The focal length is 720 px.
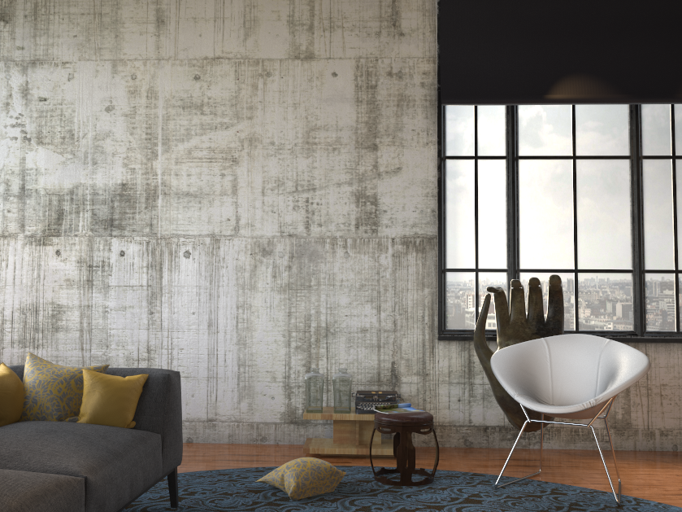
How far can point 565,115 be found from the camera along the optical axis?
6.69 meters

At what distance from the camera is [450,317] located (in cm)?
656

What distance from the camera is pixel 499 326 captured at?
6059 mm

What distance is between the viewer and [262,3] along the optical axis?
6721 millimetres

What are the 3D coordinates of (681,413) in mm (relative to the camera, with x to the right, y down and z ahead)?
(2969, 1376, 6352)

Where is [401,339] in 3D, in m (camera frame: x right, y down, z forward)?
(0.54, 0.74, 6.45)

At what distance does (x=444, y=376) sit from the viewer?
6.41 m

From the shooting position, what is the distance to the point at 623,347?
4.99 meters

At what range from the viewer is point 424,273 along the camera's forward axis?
6490 millimetres

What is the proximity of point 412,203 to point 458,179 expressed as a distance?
0.51m

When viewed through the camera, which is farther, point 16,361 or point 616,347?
point 16,361

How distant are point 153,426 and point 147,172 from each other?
327 centimetres

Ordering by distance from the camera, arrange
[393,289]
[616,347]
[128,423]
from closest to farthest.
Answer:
[128,423] < [616,347] < [393,289]

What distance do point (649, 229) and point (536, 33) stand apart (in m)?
2.04

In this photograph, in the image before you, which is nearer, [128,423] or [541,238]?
[128,423]

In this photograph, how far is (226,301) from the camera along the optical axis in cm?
651

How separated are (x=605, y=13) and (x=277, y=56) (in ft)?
9.85

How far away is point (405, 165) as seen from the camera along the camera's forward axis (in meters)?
6.58

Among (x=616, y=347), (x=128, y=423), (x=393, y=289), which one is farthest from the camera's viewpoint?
(x=393, y=289)

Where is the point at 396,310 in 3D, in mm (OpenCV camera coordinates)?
(495, 489, 6471)

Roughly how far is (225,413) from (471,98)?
3575mm

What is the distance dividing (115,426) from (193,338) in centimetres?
273

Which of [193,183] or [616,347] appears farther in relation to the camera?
[193,183]
